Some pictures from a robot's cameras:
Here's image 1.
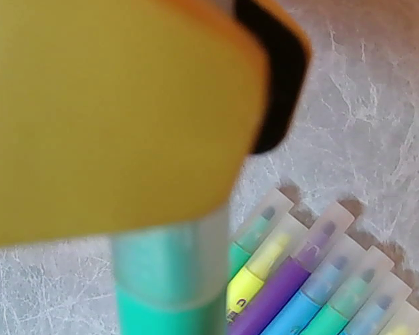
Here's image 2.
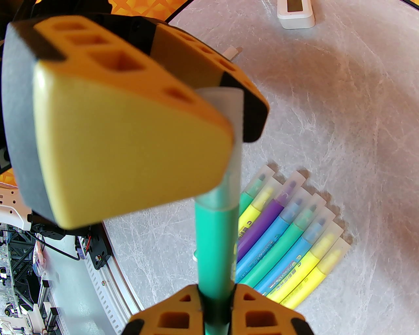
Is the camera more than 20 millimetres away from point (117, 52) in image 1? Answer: yes
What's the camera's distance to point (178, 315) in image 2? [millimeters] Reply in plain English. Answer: Around 67 millimetres.
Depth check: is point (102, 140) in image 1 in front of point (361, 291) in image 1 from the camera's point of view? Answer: yes
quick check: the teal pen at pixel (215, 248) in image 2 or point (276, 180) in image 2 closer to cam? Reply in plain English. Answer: the teal pen at pixel (215, 248) in image 2
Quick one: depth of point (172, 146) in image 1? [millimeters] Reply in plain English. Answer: Somewhere near 35 millimetres.
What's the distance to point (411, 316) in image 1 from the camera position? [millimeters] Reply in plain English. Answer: 189 millimetres from the camera.
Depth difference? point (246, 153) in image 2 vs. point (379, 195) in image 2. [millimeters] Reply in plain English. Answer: The gap is 88 millimetres.
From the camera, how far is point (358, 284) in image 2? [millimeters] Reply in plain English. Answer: Maybe 152 millimetres.
